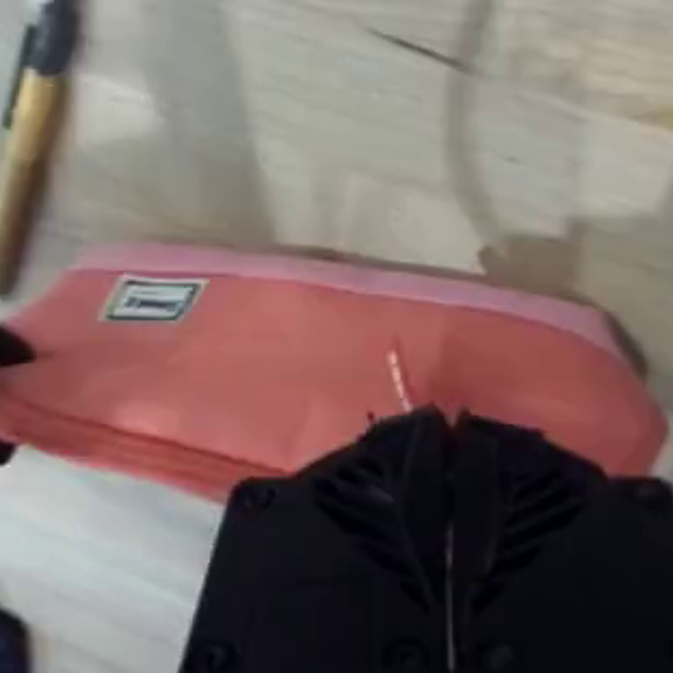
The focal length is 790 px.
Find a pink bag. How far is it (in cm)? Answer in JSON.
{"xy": [226, 358], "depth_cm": 24.7}
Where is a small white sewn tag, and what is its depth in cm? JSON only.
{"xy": [148, 299], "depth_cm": 27.4}
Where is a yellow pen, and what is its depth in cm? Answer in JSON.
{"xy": [48, 44], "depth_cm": 27.3}
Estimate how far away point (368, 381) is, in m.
0.238
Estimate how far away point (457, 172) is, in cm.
26.0
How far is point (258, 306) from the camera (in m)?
0.262
